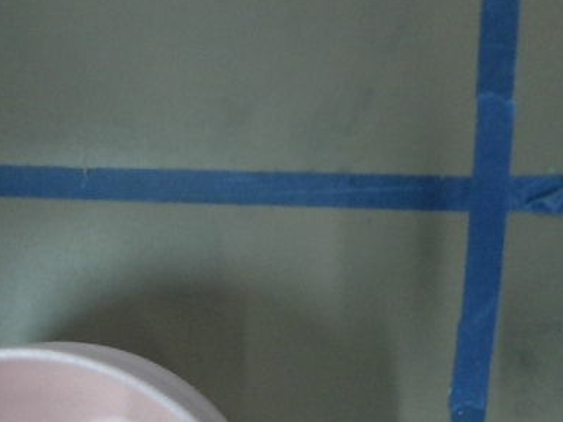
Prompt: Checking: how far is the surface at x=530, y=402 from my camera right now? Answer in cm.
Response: 19.6 centimeters

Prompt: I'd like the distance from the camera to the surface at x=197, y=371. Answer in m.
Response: 0.205 meters

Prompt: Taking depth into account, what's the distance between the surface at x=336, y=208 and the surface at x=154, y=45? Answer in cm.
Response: 7.1 centimeters

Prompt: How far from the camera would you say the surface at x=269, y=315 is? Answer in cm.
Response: 20.2 centimeters

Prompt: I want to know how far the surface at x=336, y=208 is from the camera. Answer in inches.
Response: 7.8 inches

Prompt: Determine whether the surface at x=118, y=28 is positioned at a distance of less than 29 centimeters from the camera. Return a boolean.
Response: True

